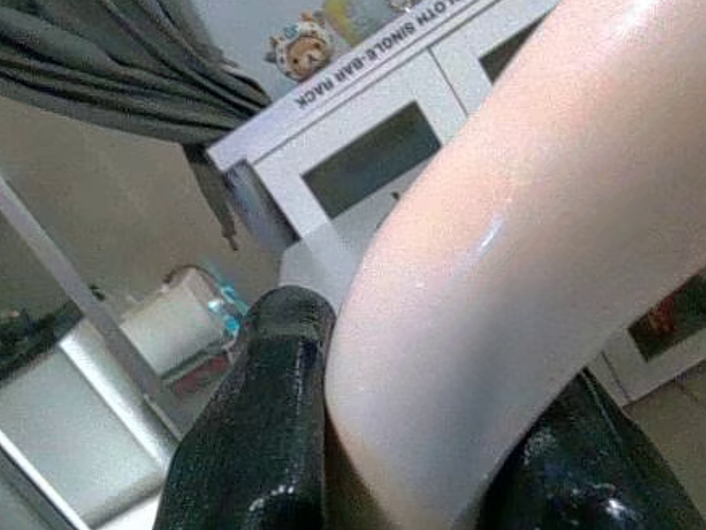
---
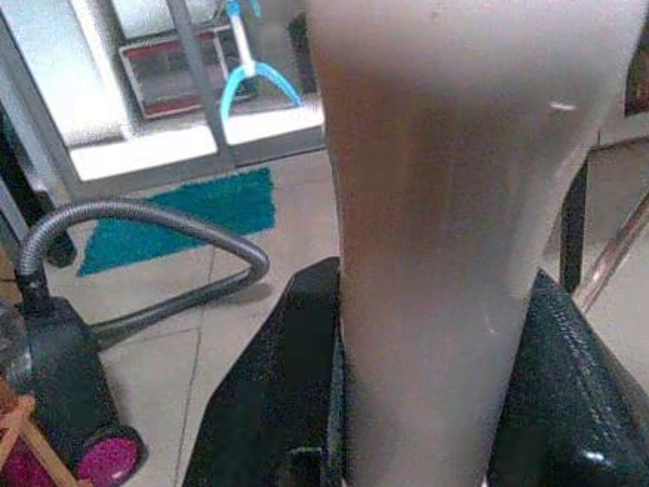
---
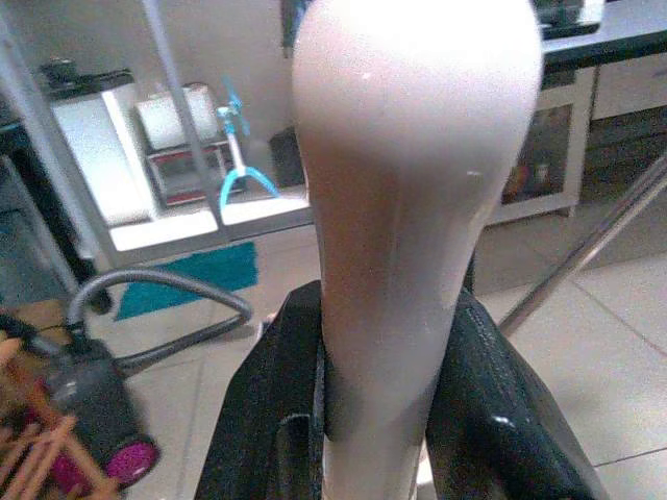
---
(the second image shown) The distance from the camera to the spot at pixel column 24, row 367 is 34.7 inches.
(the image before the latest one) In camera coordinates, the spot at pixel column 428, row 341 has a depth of 2.4 inches.
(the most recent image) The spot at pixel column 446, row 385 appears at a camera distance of 2.6 inches.
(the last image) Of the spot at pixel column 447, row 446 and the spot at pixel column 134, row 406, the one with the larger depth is the spot at pixel column 134, row 406.
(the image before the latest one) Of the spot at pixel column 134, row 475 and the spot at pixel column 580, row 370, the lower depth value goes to the spot at pixel column 580, row 370.
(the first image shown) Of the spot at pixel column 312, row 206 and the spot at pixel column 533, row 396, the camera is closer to the spot at pixel column 533, row 396.
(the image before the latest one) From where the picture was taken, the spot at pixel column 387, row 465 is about 3.0 inches away.
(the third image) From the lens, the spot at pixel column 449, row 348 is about 2.7 inches away.
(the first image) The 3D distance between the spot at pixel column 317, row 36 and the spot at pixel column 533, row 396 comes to 47.7 inches.
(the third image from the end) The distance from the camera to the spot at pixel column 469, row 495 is 2.5 inches.
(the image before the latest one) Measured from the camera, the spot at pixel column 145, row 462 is 39.1 inches away.
